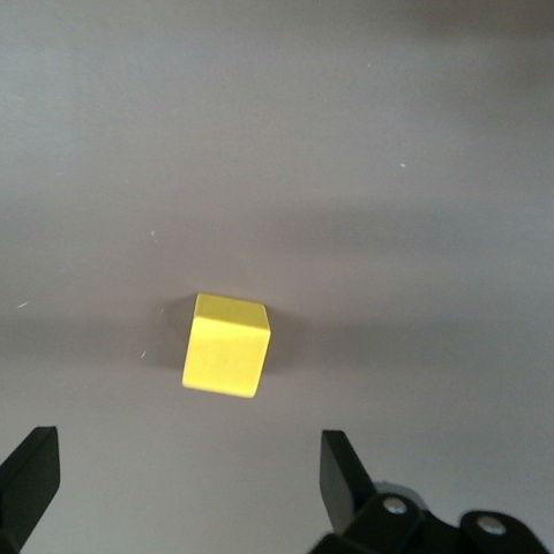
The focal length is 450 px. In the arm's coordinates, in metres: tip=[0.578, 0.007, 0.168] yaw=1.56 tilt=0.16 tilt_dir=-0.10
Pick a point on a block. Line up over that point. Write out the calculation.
Block: at (226, 344)
Spot straight below the gripper: (206, 322)
Offset right in the image ~ 0.013 m
Offset up in the image ~ -0.015 m
Image right, in the arm's axes = (cos(yaw), sin(yaw)) = (cos(1.56), sin(1.56)) = (0.011, 1.000)
Image up, in the arm's axes = (-sin(yaw), cos(yaw)) = (-1.000, 0.011)
Move = offset right * image right + offset up * image up = 0.013 * (0.011, 1.000) + (-0.015) * (-1.000, 0.011) = (0.015, 0.013) m
New position = tip + move = (0.578, 0.007) + (0.015, 0.013) = (0.593, 0.020) m
Length of the move = sqrt(0.015**2 + 0.013**2) = 0.01985 m
Lined up to begin with (within 0.02 m)? 0.01985 < 0.02, so yes
